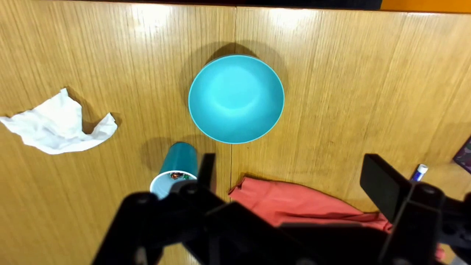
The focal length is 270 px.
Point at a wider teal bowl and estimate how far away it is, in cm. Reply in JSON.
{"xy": [235, 99], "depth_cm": 55.7}
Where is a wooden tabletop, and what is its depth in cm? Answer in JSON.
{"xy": [331, 92], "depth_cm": 58.0}
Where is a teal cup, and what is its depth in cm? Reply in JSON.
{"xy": [178, 160], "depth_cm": 54.9}
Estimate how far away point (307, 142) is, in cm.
64.4
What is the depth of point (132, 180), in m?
0.66
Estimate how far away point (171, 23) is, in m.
0.48
